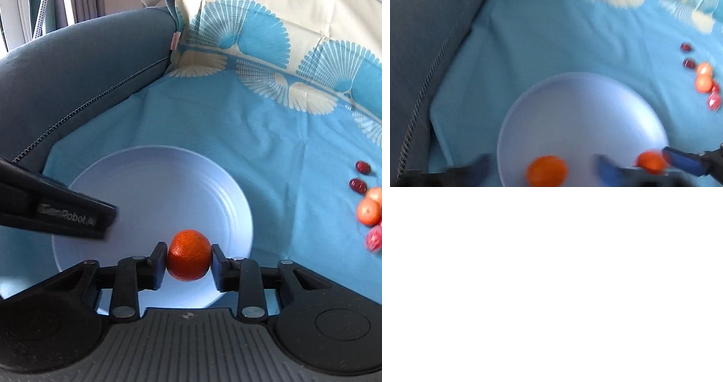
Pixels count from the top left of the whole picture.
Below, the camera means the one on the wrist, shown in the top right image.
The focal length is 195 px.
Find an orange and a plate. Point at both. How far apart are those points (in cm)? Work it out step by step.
Orange: at (546, 172), depth ~ 17.6 cm
Plate: at (576, 97), depth ~ 24.0 cm
Gap across the image ~ 8.3 cm
Depth gap = 24.0 - 17.6 = 6.4 cm
Distance = sqrt(gap across the image**2 + depth gap**2) = sqrt(8.3**2 + 6.4**2) = 10.5 cm
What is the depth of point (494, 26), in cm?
31.8
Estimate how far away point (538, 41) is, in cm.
30.7
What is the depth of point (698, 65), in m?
0.30
